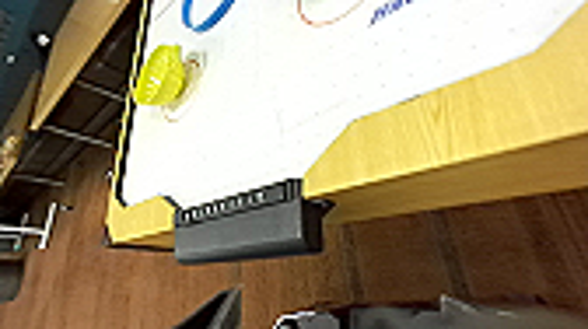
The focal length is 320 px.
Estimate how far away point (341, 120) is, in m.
0.312
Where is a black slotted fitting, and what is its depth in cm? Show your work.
Location: (243, 218)
Endpoints: (248, 190), (254, 256)
Apparent size = √((254 − 248)² + (256 − 190)²) = 66 px
Actual size ≈ 6.9 cm
Distance = focal length × actual size ÷ apparent size = 320 × 6.9 ÷ 66 = 33.5 cm
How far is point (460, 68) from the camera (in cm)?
24.7
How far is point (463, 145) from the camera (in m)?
0.215
